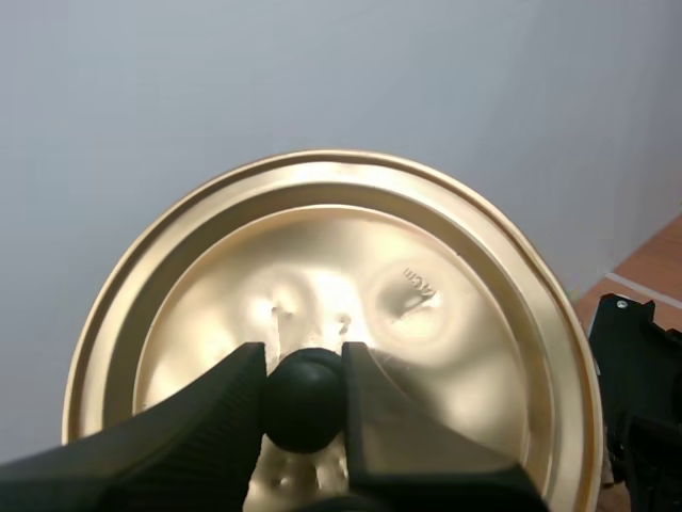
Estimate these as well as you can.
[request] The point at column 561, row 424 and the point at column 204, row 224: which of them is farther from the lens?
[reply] the point at column 204, row 224
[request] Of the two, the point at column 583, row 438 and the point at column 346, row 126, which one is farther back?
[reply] the point at column 346, row 126
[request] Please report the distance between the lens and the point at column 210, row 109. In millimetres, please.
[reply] around 328 millimeters
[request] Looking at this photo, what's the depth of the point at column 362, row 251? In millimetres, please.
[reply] around 142 millimeters
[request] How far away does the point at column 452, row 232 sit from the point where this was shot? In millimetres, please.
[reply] around 137 millimeters
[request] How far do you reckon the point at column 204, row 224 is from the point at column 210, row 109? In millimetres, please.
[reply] around 221 millimeters
